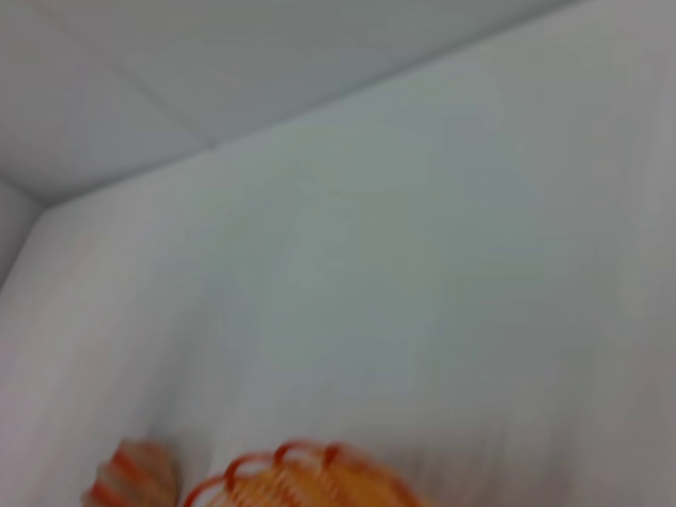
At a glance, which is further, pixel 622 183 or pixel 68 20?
pixel 68 20

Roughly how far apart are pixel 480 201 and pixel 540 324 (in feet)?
0.284

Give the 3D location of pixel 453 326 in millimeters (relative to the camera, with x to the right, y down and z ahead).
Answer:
(58, 37, 325)

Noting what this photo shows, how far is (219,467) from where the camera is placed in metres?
0.398

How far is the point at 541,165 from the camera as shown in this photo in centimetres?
33.4

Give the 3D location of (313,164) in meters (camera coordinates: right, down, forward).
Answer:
(-0.019, -0.068, 0.489)

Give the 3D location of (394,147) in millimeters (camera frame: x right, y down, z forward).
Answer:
(38, -71, 428)

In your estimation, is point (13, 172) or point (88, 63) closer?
point (88, 63)

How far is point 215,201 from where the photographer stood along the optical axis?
1.868 ft

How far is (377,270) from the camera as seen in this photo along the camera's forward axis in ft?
1.259

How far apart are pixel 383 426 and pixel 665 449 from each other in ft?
0.439

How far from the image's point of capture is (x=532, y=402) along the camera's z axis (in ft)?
0.908

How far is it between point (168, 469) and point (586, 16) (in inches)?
14.29

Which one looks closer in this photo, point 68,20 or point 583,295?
point 583,295

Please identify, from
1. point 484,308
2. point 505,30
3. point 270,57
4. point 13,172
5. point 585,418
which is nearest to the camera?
point 585,418

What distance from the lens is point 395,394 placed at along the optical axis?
33.1 centimetres

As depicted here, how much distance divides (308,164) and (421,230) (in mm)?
149

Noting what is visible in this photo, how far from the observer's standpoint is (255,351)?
1.406 feet

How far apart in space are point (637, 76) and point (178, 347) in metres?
0.359

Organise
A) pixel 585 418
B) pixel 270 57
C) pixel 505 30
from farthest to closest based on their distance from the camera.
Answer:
pixel 270 57, pixel 505 30, pixel 585 418

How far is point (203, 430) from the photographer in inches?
16.82

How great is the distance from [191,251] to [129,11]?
193 mm

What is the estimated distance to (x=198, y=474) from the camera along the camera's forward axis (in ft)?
1.343
